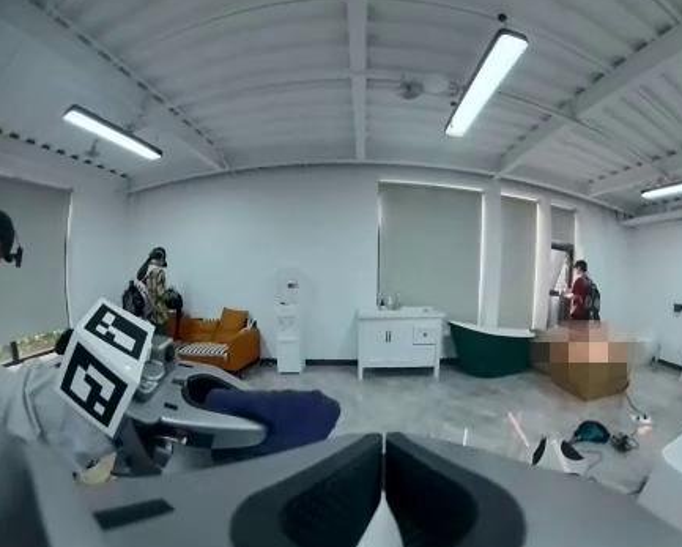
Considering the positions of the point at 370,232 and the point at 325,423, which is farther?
the point at 370,232

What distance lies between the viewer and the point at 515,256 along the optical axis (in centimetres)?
301.1

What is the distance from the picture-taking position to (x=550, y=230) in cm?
289.5

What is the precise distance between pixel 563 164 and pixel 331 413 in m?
4.051

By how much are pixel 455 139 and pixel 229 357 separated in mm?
3694

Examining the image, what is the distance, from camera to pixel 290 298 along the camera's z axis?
2935 millimetres

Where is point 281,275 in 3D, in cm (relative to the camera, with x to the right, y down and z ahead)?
(-73.6, 1.0, 296.1)

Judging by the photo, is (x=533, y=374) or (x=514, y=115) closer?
(x=514, y=115)

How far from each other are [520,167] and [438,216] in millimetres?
1395

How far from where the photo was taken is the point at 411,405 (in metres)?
1.915

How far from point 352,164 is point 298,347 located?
2499mm

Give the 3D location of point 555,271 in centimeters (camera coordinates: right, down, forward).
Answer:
(346.7, -18.0, 298.7)

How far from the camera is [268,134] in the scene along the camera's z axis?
9.044 feet

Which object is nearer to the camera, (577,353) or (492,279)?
(577,353)

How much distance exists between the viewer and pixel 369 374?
2.693 metres

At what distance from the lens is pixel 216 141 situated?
2781mm

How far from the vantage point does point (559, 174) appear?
8.531ft

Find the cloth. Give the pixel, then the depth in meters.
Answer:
(265, 416), 0.195 meters
